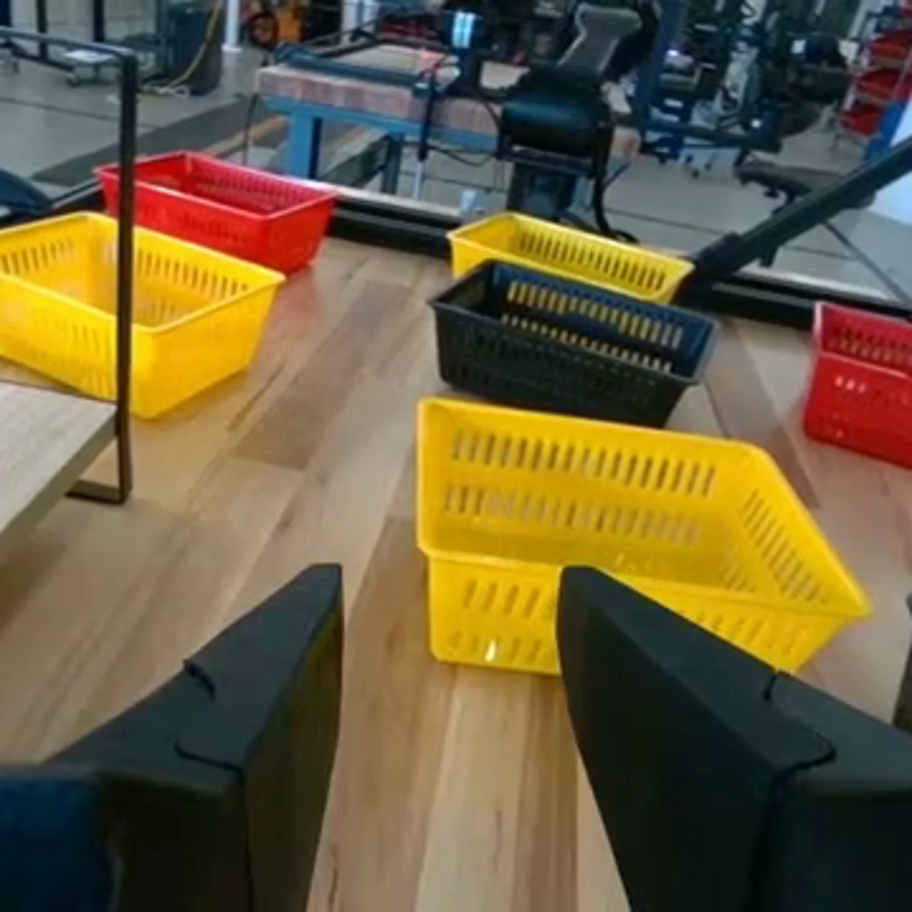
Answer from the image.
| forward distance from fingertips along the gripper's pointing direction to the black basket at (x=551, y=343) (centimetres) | 33.9 |
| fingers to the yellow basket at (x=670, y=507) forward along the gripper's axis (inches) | 9.4 |
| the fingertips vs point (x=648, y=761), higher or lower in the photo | higher |
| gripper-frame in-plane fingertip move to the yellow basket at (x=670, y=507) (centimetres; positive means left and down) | -11.3, 8.7 |
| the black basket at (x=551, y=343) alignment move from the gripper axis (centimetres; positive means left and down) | -7.4, 3.4 |
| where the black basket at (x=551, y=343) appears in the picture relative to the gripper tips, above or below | above |
